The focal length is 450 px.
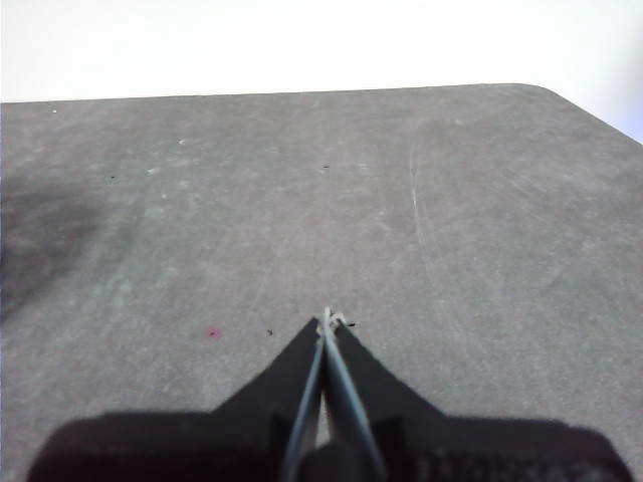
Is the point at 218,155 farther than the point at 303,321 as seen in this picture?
Yes

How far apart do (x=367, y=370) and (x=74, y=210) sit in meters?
0.41

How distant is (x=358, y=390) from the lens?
0.09 meters

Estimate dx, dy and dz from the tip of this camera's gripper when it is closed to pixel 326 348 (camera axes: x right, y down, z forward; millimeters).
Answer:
(-2, -3, -13)

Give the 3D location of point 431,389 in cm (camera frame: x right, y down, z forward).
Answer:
(5.8, 8.5, 25.6)

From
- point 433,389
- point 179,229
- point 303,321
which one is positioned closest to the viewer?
point 433,389

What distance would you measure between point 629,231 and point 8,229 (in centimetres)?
53.7

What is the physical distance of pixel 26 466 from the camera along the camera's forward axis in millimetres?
219

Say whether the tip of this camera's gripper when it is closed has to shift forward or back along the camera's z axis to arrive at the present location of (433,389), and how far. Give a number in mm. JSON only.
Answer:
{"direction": "forward", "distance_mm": 133}

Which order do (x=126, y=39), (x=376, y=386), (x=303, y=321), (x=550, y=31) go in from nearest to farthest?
(x=376, y=386) → (x=303, y=321) → (x=126, y=39) → (x=550, y=31)

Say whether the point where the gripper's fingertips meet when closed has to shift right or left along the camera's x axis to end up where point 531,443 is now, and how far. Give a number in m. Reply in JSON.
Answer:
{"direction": "right", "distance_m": 0.023}

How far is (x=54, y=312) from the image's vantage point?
12.15 inches

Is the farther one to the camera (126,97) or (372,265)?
(126,97)

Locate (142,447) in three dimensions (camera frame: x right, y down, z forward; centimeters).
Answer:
(-2.1, 2.4, 5.2)

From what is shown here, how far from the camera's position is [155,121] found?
62.0 centimetres

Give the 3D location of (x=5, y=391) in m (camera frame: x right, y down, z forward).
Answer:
(-0.183, 0.086, 0.256)

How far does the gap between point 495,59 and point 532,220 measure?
424 mm

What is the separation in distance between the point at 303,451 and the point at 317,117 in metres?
0.58

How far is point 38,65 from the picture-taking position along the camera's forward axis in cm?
66.1

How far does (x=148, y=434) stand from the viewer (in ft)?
0.17

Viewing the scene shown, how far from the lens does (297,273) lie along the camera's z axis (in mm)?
343

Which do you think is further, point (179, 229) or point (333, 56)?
point (333, 56)

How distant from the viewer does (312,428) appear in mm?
110

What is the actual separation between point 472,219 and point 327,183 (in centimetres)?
15.0

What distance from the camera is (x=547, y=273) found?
34.2 cm

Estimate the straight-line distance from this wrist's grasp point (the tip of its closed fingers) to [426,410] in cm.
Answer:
4.4

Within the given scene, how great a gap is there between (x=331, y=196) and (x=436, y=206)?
10.2cm
